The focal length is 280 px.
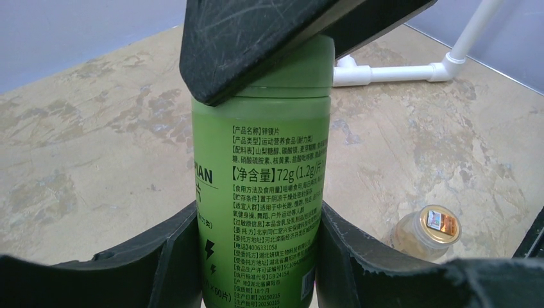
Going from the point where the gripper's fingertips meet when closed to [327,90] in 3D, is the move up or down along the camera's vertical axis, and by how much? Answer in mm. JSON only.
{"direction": "up", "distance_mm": 44}

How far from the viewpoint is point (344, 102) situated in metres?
0.480

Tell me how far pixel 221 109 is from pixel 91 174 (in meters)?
0.398

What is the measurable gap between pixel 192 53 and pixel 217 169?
0.032m

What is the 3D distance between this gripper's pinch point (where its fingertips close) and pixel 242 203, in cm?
6.8

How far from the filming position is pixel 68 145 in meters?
0.413

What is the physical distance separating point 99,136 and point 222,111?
0.435 meters

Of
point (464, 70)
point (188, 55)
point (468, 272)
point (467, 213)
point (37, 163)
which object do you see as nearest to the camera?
point (468, 272)

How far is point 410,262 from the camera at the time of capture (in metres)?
0.065

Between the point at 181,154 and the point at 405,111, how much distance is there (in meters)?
0.374

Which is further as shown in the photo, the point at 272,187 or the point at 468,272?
the point at 272,187

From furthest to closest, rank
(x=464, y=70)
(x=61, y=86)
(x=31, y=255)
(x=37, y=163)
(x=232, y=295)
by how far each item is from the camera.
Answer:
(x=464, y=70), (x=61, y=86), (x=37, y=163), (x=31, y=255), (x=232, y=295)

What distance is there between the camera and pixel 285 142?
0.077 meters

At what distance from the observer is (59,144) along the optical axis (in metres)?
0.414

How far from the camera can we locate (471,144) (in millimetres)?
437

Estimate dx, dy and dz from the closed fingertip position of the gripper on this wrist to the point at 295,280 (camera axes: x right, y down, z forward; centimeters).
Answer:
(1.4, 2.1, -4.9)

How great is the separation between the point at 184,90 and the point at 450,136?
0.453 metres

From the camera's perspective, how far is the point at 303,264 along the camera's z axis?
3.90 inches

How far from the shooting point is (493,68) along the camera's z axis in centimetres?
59.5

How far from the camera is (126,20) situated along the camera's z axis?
54.7cm

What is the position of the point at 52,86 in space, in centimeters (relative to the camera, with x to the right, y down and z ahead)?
(-39.5, -12.2, 48.4)

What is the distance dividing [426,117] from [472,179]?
0.124m

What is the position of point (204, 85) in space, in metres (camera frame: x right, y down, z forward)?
(-0.018, -0.018, 0.070)

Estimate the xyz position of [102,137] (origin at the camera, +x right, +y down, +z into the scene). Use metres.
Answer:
(-0.266, -0.027, 0.422)

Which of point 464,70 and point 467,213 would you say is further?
point 464,70

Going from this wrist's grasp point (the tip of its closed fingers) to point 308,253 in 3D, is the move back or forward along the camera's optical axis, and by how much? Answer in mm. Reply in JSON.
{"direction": "back", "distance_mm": 48}
